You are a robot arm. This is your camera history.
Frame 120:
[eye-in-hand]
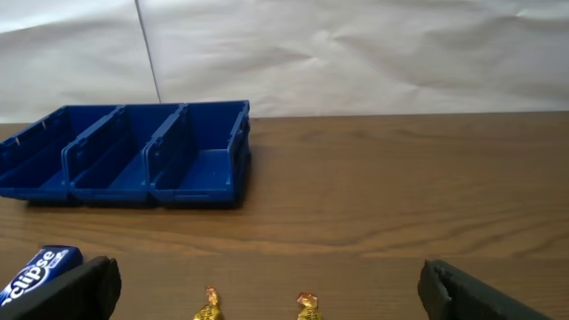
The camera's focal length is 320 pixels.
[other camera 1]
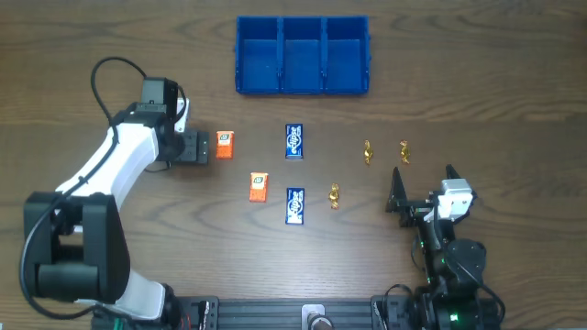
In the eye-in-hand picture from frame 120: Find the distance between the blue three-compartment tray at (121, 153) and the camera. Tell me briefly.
Approximately 46.3 centimeters.

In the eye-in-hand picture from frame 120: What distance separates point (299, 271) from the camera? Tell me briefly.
30.7 centimeters.

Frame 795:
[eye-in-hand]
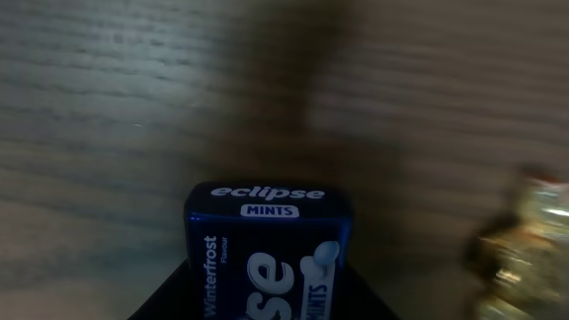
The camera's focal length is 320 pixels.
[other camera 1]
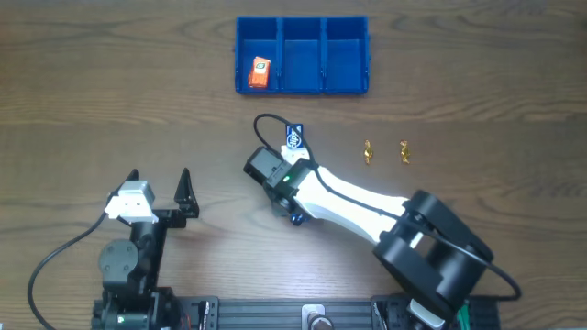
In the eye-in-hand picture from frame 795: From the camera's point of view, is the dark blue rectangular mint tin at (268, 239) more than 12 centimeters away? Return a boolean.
False

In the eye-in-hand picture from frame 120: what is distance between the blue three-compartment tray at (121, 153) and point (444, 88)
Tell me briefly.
The distance is about 53.9 centimeters.

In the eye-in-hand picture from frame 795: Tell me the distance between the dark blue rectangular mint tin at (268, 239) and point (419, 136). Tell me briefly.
I get 6.0 centimeters.

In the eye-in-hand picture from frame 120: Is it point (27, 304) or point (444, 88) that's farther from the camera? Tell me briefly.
Point (444, 88) is farther.

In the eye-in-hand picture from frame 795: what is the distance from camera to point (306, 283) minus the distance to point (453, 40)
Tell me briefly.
Approximately -2.2 centimeters.

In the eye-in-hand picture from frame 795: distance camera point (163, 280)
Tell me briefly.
That's 10.5 centimeters.

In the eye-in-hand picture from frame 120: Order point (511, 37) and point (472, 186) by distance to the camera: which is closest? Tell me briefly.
The closer one is point (472, 186).

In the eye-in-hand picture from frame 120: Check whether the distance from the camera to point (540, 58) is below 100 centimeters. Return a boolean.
True

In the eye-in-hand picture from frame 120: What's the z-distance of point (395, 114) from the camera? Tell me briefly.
Its depth is about 59.7 centimeters.

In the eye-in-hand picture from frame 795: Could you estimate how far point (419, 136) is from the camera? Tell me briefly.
Approximately 10.0 centimeters.

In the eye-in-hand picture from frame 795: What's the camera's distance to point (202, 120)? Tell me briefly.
9.3 centimeters from the camera.

